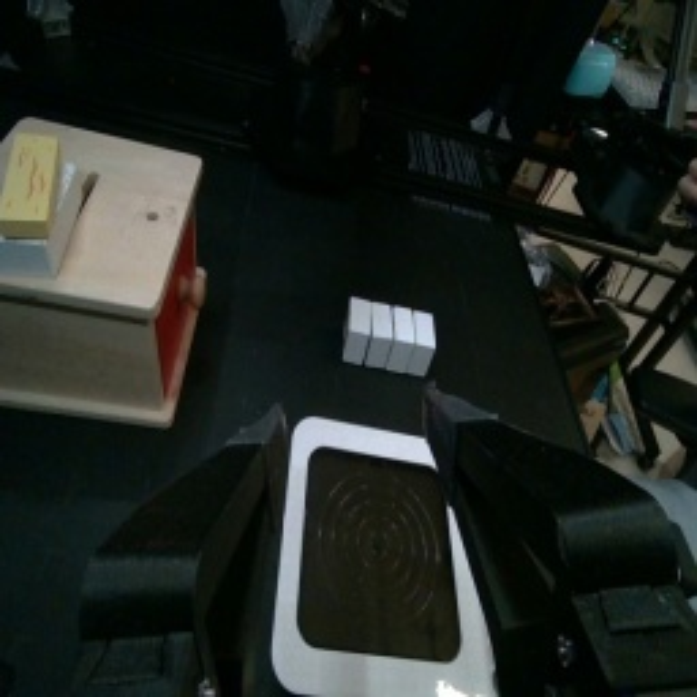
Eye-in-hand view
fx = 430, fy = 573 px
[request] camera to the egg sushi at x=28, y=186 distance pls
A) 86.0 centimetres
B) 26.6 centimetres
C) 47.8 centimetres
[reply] B
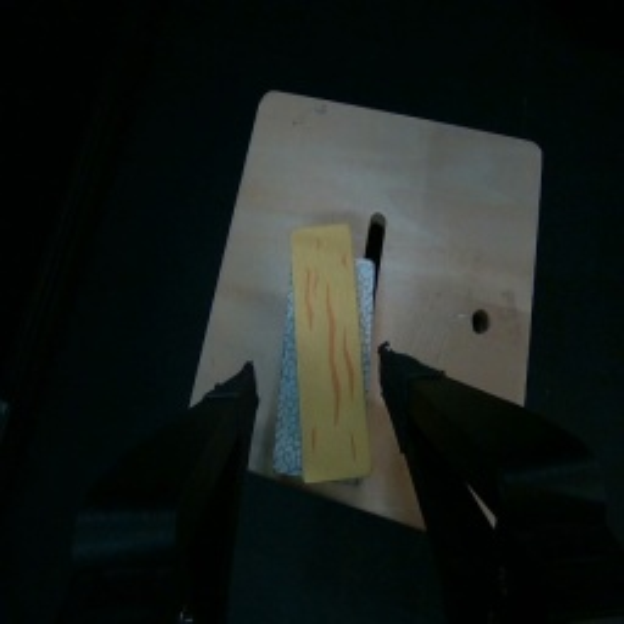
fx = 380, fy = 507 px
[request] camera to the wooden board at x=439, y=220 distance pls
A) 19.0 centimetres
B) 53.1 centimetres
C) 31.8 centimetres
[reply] A
